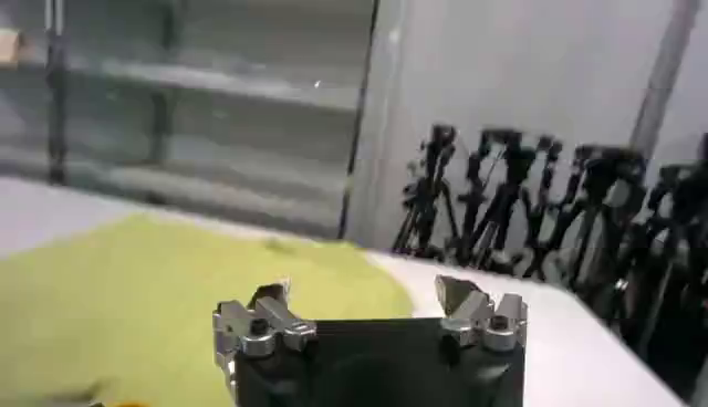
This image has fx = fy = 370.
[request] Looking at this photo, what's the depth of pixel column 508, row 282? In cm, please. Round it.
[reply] 55
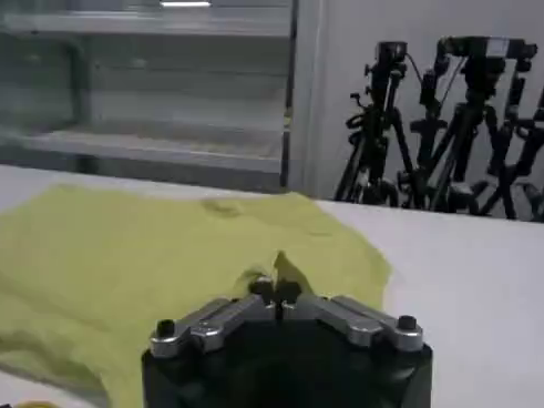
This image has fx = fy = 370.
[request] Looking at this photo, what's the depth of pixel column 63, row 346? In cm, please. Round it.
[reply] 28
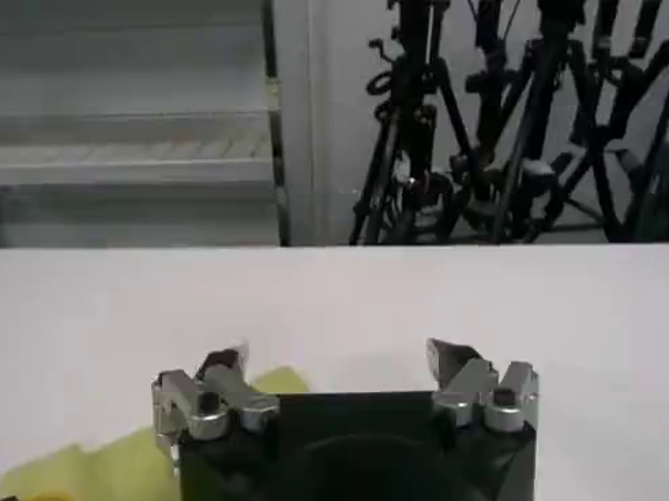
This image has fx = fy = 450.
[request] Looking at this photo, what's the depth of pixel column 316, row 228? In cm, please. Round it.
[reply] 133
